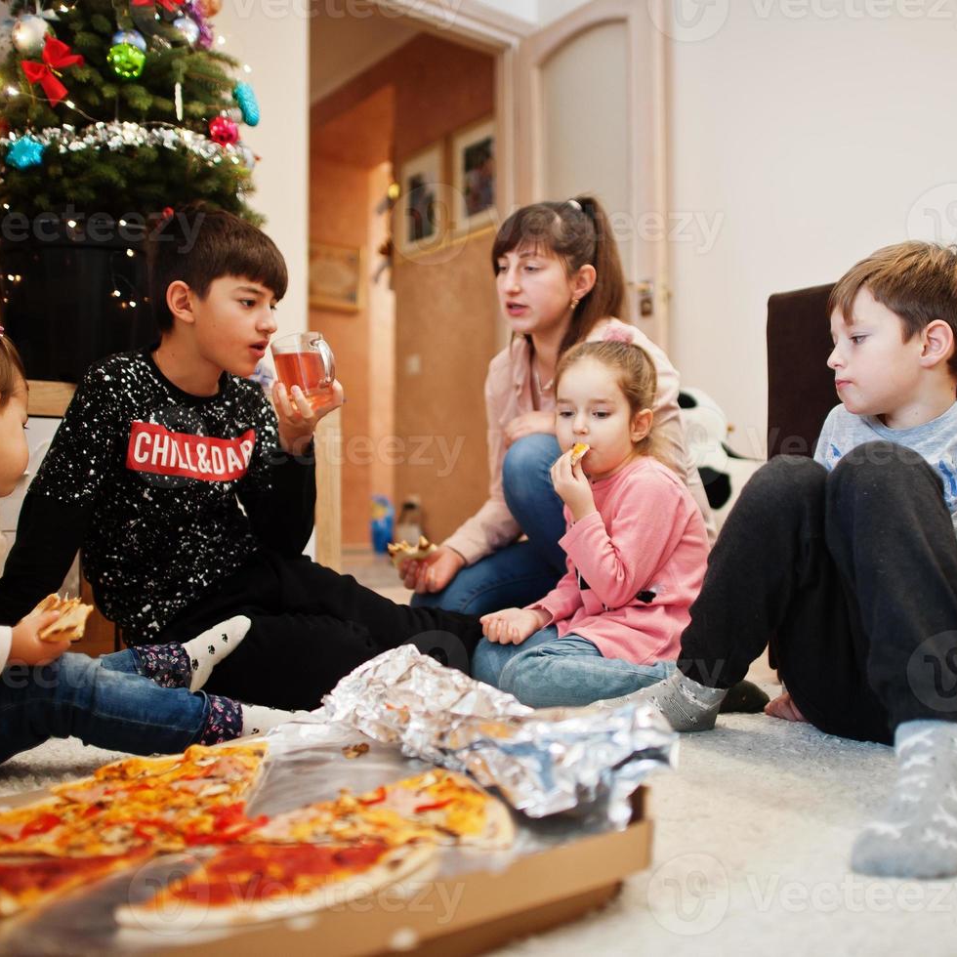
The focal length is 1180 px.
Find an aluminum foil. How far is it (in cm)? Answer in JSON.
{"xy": [507, 734], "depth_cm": 105.9}
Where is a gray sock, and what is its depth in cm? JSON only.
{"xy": [930, 807], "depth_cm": 105.4}
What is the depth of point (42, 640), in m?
1.211
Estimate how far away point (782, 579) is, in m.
1.377
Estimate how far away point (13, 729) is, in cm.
131.2
